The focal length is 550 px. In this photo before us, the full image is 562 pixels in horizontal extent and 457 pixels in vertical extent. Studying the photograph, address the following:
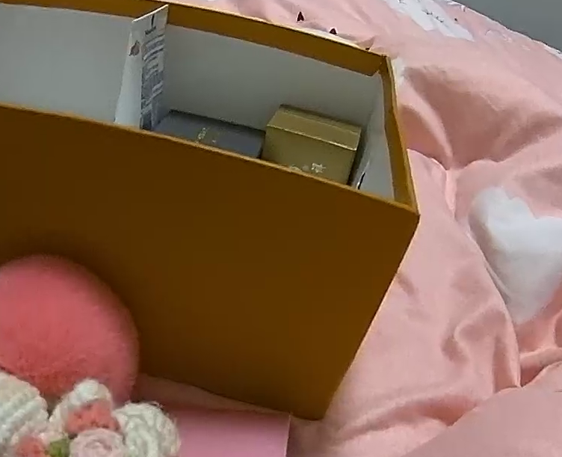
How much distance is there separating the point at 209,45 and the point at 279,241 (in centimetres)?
22.7

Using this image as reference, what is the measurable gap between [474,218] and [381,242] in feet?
0.734

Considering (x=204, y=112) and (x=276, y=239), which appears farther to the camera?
(x=204, y=112)

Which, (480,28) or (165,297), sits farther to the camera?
(480,28)

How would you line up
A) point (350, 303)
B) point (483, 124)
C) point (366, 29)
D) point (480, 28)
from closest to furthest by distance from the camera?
1. point (350, 303)
2. point (483, 124)
3. point (366, 29)
4. point (480, 28)

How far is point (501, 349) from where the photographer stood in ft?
0.970

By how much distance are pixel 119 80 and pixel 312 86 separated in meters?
0.141

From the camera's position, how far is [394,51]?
54.1 centimetres

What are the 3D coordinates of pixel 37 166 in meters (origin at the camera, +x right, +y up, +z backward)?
(-0.089, 0.026, -0.194)

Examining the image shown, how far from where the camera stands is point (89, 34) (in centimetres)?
37.9

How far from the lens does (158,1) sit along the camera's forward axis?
1.190 feet

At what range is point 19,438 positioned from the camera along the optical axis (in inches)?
5.88

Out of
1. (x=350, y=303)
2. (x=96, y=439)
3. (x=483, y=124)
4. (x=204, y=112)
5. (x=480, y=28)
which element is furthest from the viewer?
(x=480, y=28)

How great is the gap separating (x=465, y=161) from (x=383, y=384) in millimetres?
276

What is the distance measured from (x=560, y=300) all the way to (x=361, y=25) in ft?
1.729

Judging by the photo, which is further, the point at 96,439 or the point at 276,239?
the point at 276,239

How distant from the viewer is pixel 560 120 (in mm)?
422

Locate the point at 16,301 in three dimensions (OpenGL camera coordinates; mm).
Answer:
(-99, -25, -193)

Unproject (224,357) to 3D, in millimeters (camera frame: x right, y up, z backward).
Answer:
(-24, -54, -233)

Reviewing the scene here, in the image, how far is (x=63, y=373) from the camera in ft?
0.612

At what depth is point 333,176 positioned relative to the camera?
1.199 ft

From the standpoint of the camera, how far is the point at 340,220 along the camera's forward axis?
0.191 meters

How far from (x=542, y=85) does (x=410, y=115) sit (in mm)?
515
